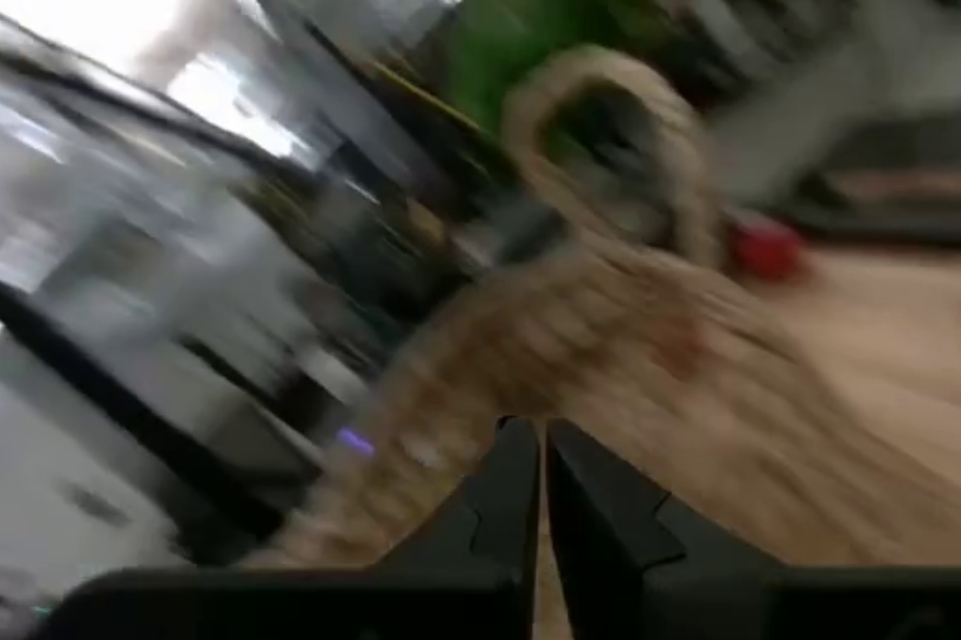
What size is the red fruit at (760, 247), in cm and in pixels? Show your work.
Physical size ≈ 6.8 cm
Edges: (735, 241), (801, 258)
Apparent size = √((801 - 735)² + (258 - 241)²) = 68 px
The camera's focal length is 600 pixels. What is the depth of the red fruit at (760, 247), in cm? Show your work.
Depth = focal length × physical size / apparent size = 600 × 6.8 / 68 = 60.0 cm
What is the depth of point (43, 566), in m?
4.230
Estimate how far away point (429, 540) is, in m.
0.063
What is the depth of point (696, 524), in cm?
6.5
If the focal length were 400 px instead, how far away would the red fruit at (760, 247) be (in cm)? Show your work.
Depth = focal length × physical size / apparent size = 400 × 6.8 / 68 = 40.0 cm
